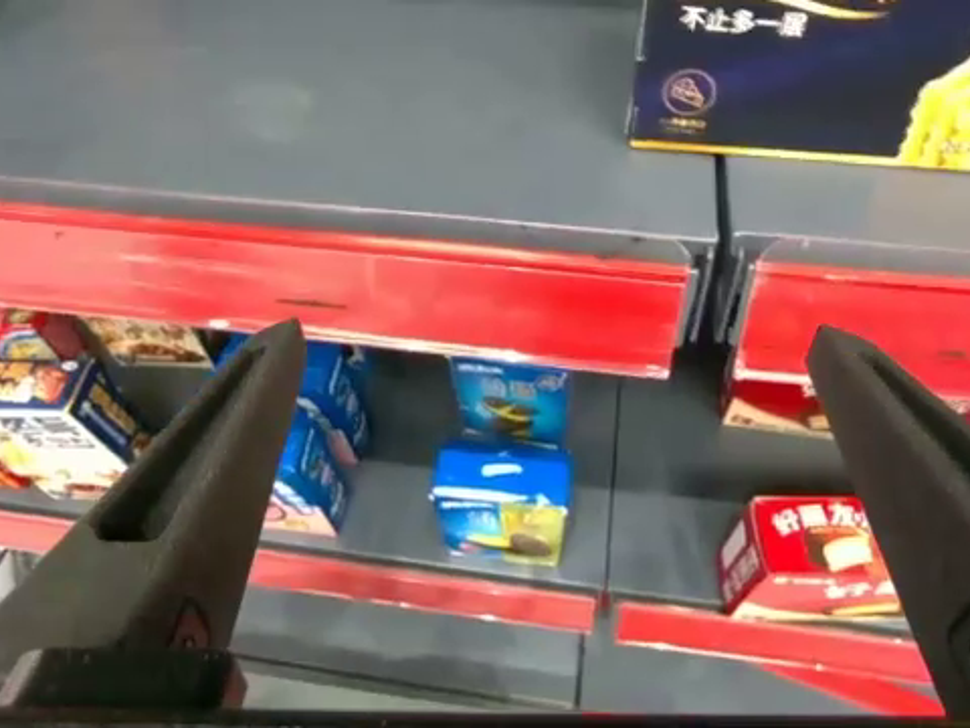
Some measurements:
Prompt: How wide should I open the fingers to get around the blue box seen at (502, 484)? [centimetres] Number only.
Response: 10.0

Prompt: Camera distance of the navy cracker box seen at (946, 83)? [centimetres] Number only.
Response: 19.5

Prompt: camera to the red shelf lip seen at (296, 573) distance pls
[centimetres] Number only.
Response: 59.4

